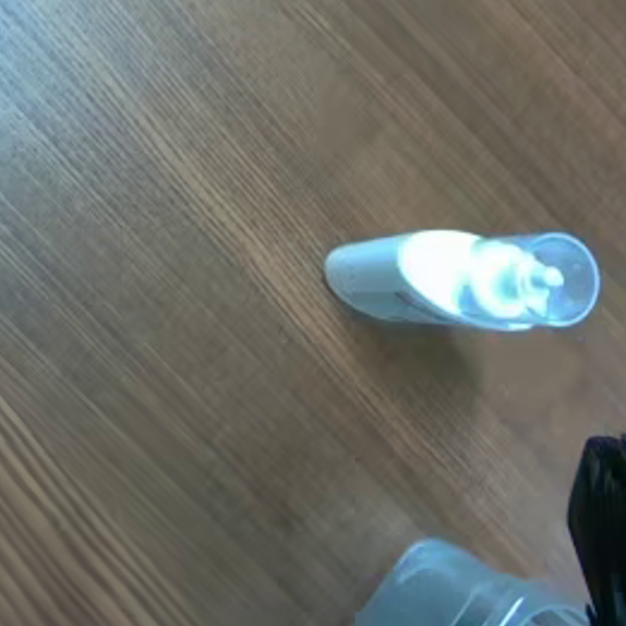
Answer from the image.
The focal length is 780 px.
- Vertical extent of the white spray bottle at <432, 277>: 13.1 cm
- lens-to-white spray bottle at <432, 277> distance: 28.3 cm
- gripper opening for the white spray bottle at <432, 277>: 3.2 cm
